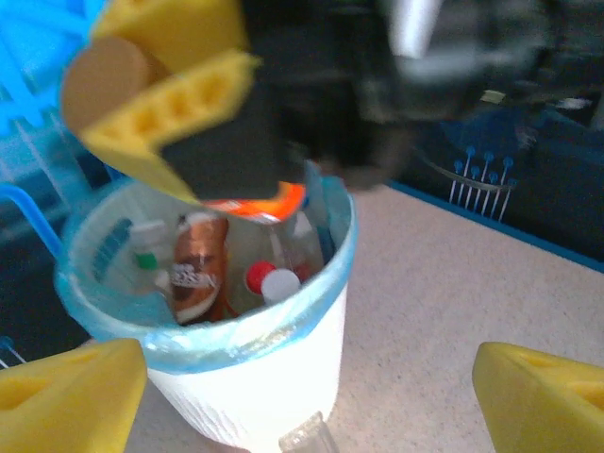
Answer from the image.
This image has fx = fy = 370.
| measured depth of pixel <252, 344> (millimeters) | 268 |
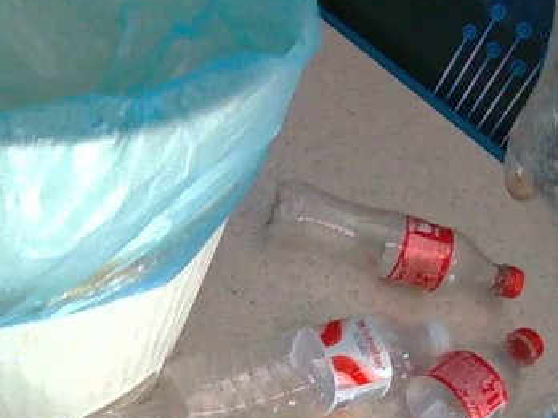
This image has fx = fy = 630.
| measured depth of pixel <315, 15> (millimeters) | 262 |
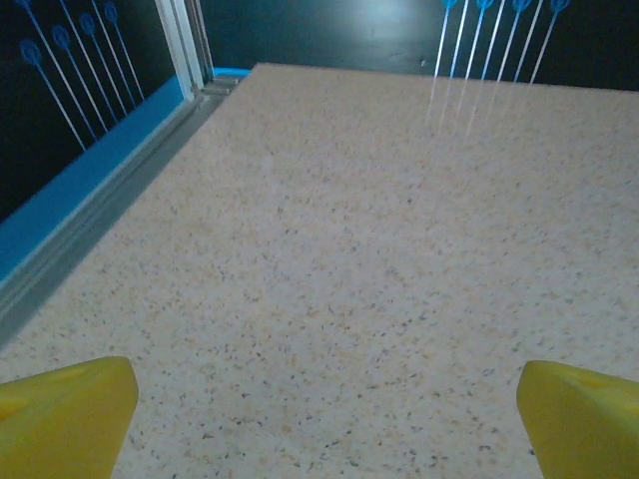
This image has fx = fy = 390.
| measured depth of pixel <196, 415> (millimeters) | 198 |
